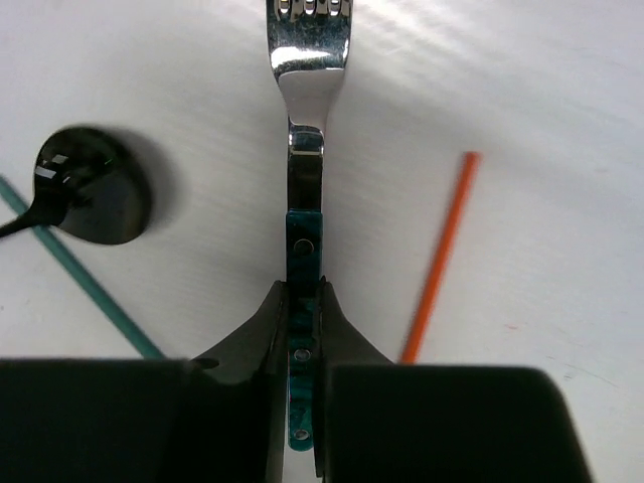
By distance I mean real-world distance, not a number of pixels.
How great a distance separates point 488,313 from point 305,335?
3.07 inches

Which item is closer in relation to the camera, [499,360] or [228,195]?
[228,195]

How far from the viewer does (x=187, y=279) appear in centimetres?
15.3

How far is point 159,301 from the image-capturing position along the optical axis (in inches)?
6.19

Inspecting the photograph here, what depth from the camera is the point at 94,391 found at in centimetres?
3.2

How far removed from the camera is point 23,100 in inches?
4.94

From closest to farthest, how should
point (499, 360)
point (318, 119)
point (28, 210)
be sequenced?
point (318, 119)
point (28, 210)
point (499, 360)

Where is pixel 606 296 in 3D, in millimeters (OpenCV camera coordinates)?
(115, 20, 157)

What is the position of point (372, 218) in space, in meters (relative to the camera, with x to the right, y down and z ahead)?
(0.018, -0.010, 0.143)

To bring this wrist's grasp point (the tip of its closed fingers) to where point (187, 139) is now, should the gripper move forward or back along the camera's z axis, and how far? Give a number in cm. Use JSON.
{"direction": "back", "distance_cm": 1.8}

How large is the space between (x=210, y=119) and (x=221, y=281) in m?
0.060

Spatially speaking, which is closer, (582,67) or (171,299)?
(582,67)

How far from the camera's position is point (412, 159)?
0.441 feet

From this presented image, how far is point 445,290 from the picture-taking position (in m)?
0.155

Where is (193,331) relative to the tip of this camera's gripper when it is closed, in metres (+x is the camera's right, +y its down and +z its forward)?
(-0.047, 0.018, 0.014)

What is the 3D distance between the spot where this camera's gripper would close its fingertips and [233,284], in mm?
29

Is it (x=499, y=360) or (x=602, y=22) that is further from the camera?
(x=499, y=360)

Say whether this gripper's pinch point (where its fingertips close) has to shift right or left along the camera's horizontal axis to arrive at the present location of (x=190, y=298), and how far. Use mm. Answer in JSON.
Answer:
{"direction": "left", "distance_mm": 46}

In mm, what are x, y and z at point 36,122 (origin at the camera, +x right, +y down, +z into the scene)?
(-94, -41, 128)

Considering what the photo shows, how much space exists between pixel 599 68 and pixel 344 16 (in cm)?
8.3

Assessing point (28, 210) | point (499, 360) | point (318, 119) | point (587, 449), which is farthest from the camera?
point (587, 449)

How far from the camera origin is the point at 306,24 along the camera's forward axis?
0.108m

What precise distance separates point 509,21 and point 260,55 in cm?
7.6

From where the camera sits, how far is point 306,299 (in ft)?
0.432

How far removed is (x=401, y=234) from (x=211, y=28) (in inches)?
3.62

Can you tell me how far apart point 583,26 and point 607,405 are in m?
0.163

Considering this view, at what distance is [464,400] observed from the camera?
0.104 feet
